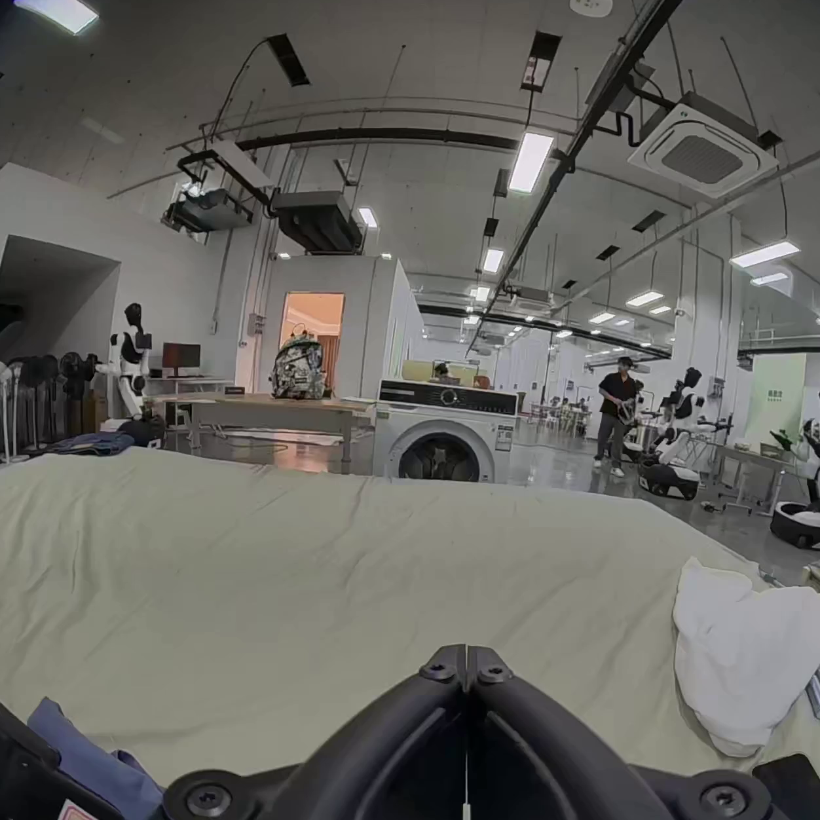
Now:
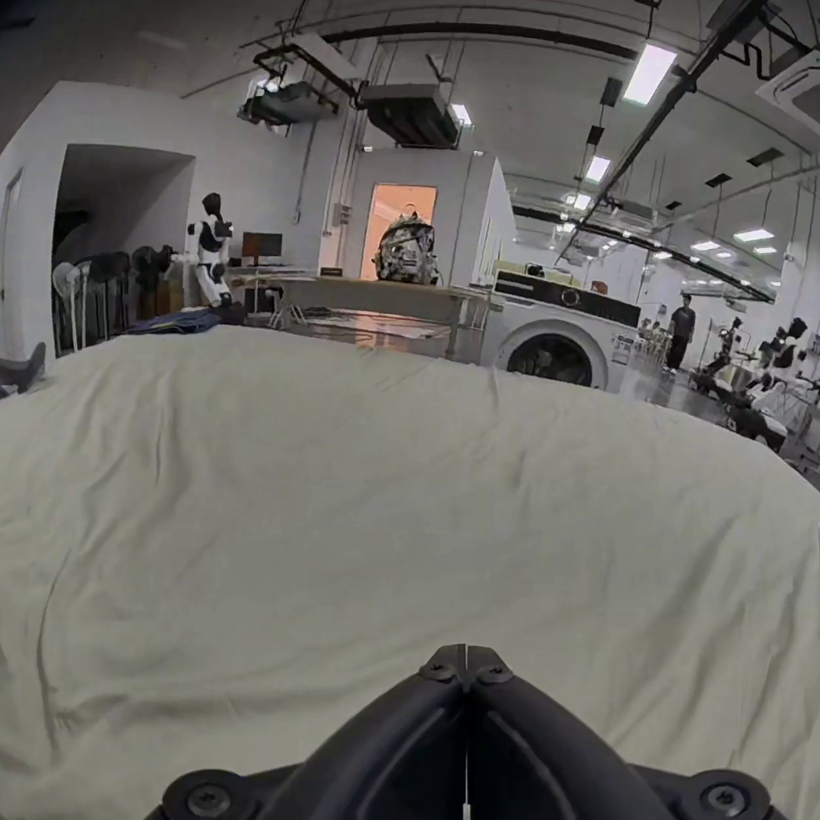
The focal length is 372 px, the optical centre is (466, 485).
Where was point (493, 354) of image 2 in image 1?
[384, 459]
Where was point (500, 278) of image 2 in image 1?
[384, 387]
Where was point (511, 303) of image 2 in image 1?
[396, 409]
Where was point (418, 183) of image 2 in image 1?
[327, 290]
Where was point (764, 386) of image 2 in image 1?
[668, 439]
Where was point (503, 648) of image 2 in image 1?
[299, 706]
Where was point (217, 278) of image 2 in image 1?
[138, 390]
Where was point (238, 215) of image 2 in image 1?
[158, 325]
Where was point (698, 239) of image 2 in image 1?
[595, 312]
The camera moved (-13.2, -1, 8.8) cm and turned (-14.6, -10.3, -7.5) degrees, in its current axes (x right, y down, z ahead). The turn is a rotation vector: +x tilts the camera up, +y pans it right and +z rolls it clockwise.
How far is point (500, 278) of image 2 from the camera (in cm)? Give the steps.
Same point in image 1: (384, 387)
Lens distortion: too large to triangulate
Depth by eye ≈ 126.6 cm
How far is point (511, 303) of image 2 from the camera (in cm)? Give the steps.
Same point in image 1: (396, 409)
Lens distortion: too large to triangulate
Depth by eye ≈ 129.8 cm
